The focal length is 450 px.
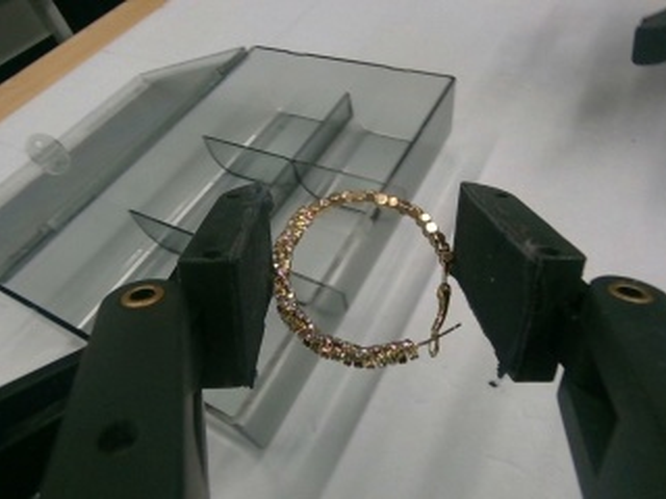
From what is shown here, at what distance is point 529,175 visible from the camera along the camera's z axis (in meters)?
0.23

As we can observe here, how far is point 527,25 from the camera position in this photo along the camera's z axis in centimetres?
32.1

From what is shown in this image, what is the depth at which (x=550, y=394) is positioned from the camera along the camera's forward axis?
16.3cm

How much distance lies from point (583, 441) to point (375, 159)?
0.671 ft

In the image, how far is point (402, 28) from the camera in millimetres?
342

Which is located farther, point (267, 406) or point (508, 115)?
point (508, 115)

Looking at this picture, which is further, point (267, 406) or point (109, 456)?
point (267, 406)

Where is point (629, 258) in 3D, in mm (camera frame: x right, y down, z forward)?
(129, 4, 193)

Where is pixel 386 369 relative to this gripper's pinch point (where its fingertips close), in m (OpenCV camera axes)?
(0.015, 0.052, 0.071)

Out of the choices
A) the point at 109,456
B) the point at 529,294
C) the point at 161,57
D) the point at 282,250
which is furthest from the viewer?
the point at 161,57

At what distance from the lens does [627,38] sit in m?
0.29

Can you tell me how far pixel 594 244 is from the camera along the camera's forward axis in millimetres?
200

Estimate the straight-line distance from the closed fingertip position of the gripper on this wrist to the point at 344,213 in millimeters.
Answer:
125

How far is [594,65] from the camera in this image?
0.28 metres

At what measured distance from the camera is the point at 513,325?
7.7 centimetres

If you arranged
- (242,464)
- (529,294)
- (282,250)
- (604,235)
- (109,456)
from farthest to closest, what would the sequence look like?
(604,235), (242,464), (282,250), (529,294), (109,456)

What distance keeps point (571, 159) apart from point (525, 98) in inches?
2.24

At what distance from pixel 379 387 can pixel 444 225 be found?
8.7 centimetres

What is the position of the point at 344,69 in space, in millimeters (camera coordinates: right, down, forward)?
(6, -97, 243)

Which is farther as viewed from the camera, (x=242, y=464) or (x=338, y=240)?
(x=338, y=240)

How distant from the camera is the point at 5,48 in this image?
4.771 ft

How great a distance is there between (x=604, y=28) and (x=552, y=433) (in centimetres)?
28.7

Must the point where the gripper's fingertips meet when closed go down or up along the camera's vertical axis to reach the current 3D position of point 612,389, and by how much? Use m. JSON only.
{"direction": "down", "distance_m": 0.023}

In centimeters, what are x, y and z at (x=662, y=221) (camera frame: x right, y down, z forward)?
(15.0, -1.3, 20.2)

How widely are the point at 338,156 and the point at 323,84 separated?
0.04 meters

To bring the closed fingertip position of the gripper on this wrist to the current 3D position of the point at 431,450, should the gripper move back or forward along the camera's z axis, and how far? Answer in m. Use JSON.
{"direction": "forward", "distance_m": 0.050}

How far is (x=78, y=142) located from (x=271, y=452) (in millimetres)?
251
